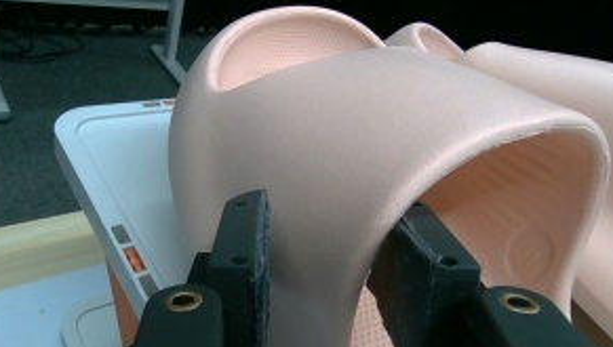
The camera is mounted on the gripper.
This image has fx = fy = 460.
Query: Using depth, how far is the point at column 266, row 188 from the point at column 352, row 207 (cm)? No need to be exact.
Result: Approx. 2 cm
Query: Using depth, how far is the point at column 1, row 335 from the point at column 209, row 284 (cm)? No need to be exact.
Result: Approx. 30 cm
Query: Using depth, how far is the point at column 411, row 251 from the point at column 264, row 127 (cm)? No need to be exact.
Result: Approx. 5 cm
Query: Could you check which is nearer to the camera, the point at column 411, row 251 or the point at column 95, row 68?
Result: The point at column 411, row 251
Query: State how much farther from the camera the point at column 1, row 335 is than the point at column 266, row 188. (in cm) No need to be exact.
Result: Approx. 19 cm
Query: Would you say the point at column 352, row 207 sits under 4 cm away from the camera?
Result: No
